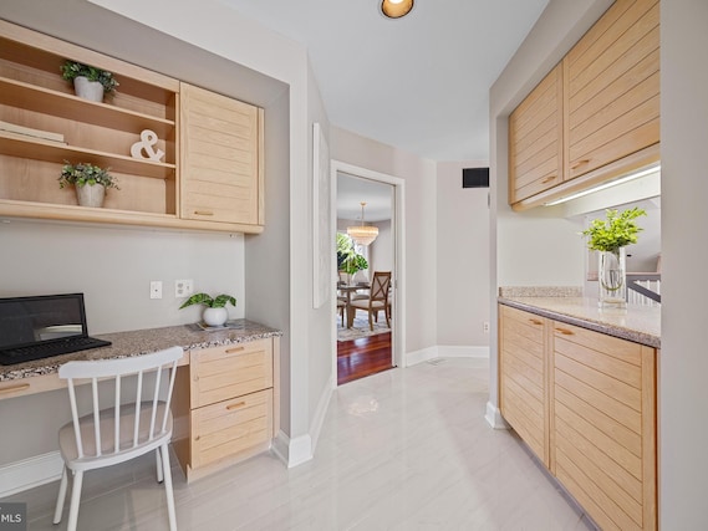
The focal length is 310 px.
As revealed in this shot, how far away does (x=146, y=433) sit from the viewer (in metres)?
1.29

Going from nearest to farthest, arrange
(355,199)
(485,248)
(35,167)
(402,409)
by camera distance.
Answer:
(35,167)
(402,409)
(485,248)
(355,199)

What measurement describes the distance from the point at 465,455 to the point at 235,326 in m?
1.63

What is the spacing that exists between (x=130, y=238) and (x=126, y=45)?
3.22ft

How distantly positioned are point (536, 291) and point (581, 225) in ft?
1.91

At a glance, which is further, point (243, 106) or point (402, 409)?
point (402, 409)

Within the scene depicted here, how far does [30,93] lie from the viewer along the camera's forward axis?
1352mm

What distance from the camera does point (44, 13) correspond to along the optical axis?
1198 millimetres

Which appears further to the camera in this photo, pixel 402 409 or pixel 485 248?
pixel 485 248

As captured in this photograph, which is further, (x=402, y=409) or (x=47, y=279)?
(x=402, y=409)

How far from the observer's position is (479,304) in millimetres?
3888

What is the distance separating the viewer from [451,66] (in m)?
2.09

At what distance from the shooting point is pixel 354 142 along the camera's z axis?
3100mm

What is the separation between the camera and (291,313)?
1.80 metres

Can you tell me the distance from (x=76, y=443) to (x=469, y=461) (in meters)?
1.96

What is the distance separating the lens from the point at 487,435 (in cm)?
215

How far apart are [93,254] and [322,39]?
5.88 ft

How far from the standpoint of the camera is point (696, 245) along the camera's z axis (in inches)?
34.9

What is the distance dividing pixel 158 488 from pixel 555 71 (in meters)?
3.02

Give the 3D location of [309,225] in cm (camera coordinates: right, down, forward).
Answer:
(-29, -26, 198)

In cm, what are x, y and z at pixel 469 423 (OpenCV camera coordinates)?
(84, 115, 232)

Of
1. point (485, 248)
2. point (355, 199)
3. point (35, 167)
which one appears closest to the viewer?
point (35, 167)

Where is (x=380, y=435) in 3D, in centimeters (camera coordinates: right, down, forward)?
(17, 116, 213)
